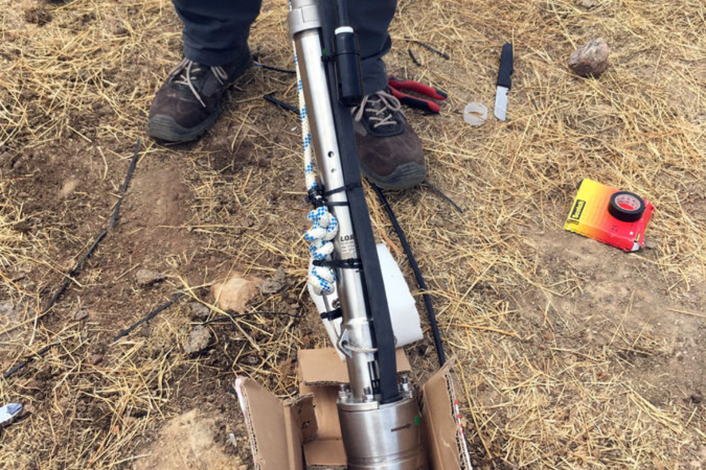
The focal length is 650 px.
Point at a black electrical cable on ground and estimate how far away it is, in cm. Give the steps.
Location: (416, 275)
Edges: (373, 184), (445, 362)
Apparent size = sqrt((445 - 373)**2 + (362 - 184)**2) = 192 px
Physical size ~ 38.7 cm
Distance from the camera = focal length * physical size / apparent size = 650 * 38.7 / 192 = 131.0 cm
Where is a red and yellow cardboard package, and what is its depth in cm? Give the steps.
Location: (602, 219)
Edges: (574, 200), (644, 239)
Apparent size = sqrt((644 - 574)**2 + (239 - 200)**2) = 80 px
Physical size ~ 17.2 cm
Distance from the camera = focal length * physical size / apparent size = 650 * 17.2 / 80 = 139.8 cm
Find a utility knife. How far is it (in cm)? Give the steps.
Location: (503, 82)
Edges: (499, 119), (508, 42)
Apparent size = sqrt((508 - 499)**2 + (119 - 42)**2) = 78 px
Physical size ~ 19.9 cm
Distance from the camera = focal length * physical size / apparent size = 650 * 19.9 / 78 = 165.8 cm
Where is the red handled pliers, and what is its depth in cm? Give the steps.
Location: (416, 90)
Edges: (387, 83), (440, 108)
Apparent size = sqrt((440 - 387)**2 + (108 - 83)**2) = 59 px
Physical size ~ 14.5 cm
Distance from the camera = focal length * physical size / apparent size = 650 * 14.5 / 59 = 159.7 cm
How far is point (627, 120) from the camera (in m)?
1.60
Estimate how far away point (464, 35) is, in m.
1.78
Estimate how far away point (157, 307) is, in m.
1.25
